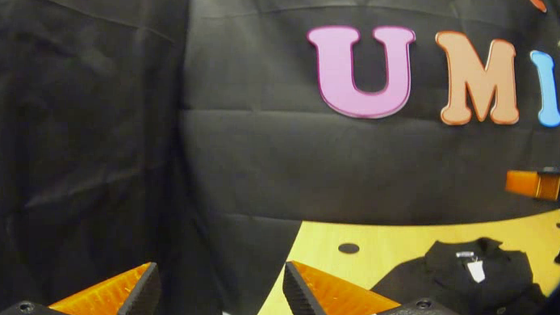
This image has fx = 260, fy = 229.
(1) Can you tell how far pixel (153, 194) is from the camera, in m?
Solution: 0.590
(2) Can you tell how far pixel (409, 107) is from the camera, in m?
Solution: 0.638
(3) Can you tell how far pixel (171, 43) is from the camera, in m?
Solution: 0.643
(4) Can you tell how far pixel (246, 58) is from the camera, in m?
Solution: 0.730
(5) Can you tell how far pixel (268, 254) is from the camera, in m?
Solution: 0.801
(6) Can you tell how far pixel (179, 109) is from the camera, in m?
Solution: 0.782
